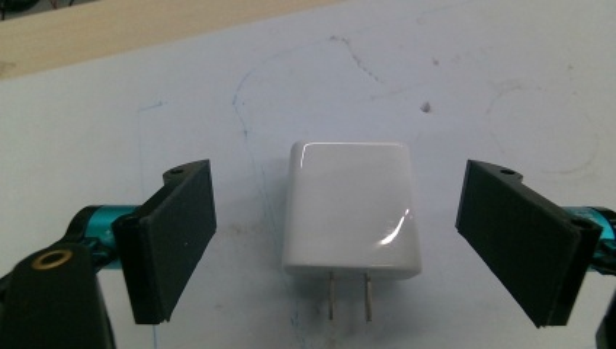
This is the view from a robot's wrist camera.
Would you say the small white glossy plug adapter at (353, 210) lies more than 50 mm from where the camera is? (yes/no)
yes

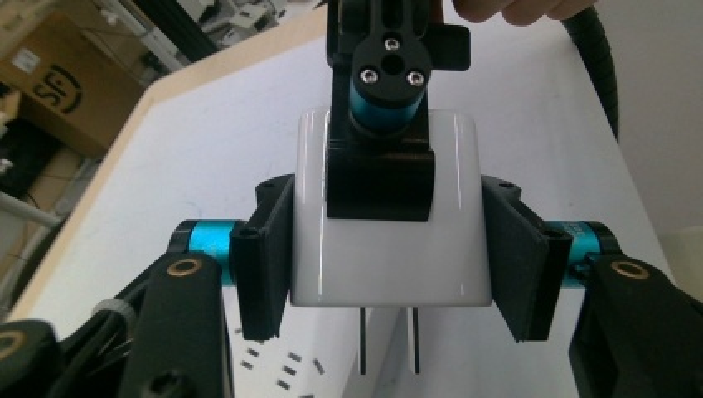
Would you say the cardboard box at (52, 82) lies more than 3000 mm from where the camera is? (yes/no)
no

